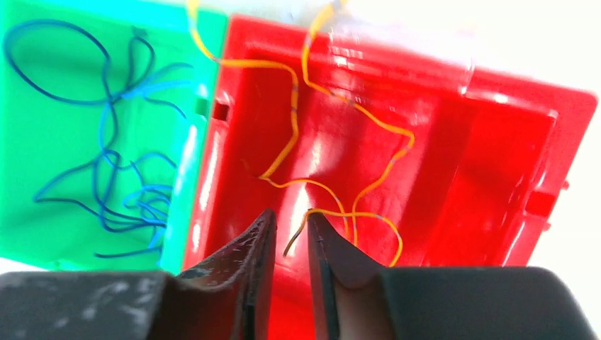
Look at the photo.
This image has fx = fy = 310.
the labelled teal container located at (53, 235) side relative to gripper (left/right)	left
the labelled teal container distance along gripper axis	1.2 centimeters
